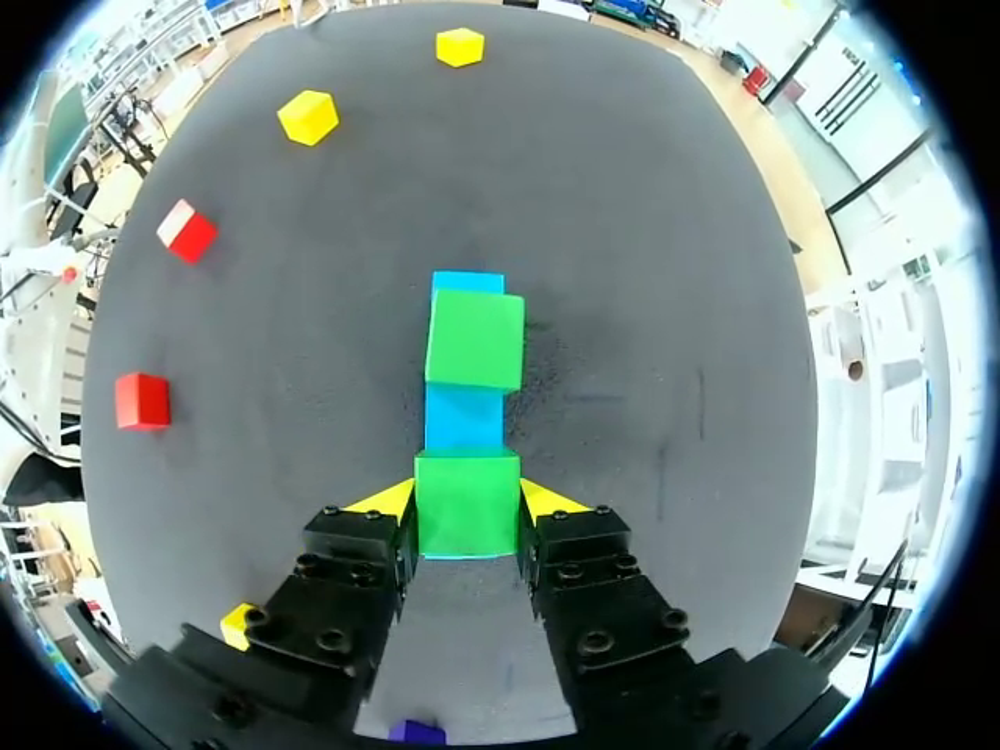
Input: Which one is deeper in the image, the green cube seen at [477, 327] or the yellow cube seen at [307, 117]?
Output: yellow cube
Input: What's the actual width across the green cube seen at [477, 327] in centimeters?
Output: 2.9
